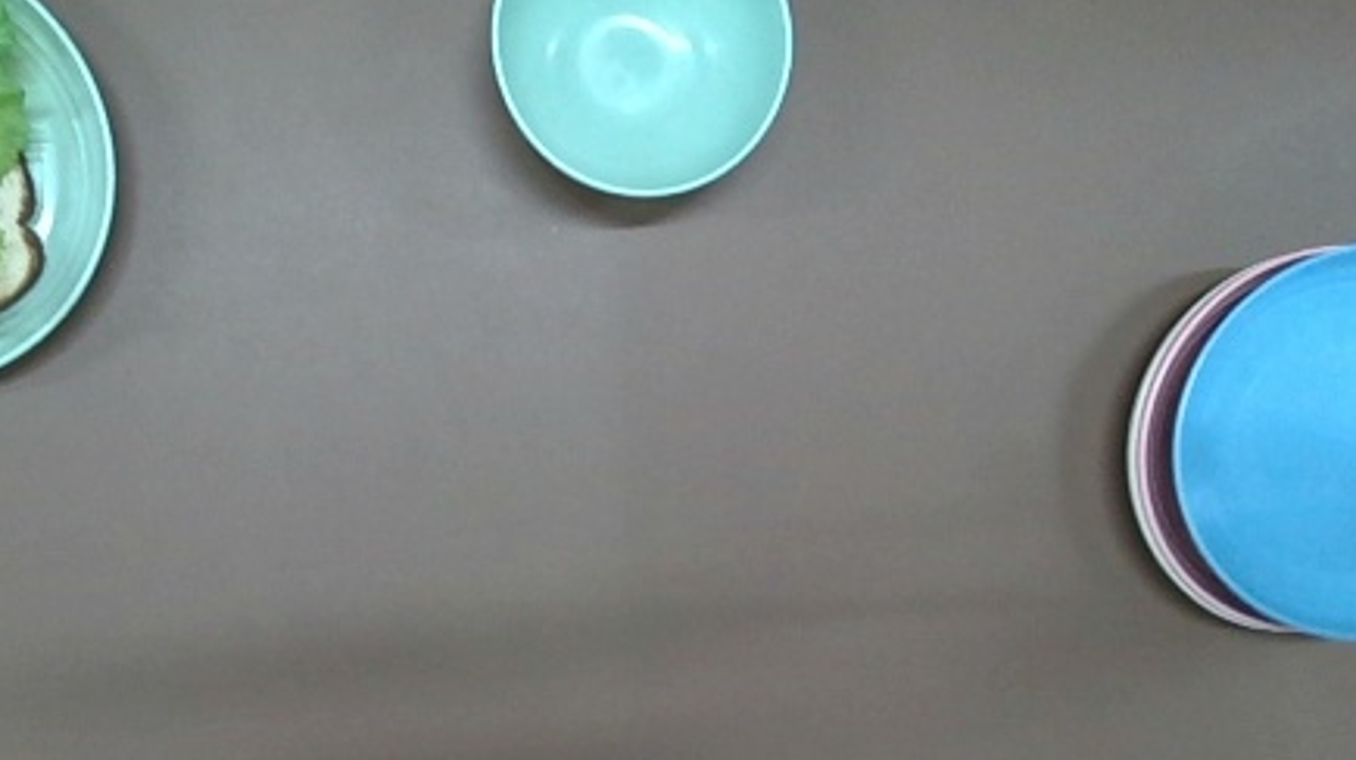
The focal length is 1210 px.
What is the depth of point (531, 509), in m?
0.605
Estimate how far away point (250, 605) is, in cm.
59.9
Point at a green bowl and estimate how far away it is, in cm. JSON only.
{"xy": [637, 20], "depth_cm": 56.7}
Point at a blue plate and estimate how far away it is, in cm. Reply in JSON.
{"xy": [1345, 418], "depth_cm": 62.6}
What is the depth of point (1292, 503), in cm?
63.1
